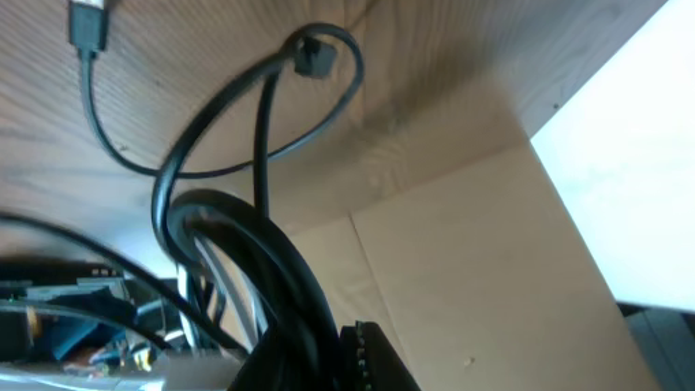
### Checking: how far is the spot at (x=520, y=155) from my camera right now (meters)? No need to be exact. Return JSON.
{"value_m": 0.94}

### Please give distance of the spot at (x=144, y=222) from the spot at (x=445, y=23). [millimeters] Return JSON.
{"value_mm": 383}

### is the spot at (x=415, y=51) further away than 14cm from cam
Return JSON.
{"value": true}

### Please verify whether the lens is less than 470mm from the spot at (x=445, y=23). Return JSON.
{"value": true}

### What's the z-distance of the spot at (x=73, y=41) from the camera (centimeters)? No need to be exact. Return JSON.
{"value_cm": 19}

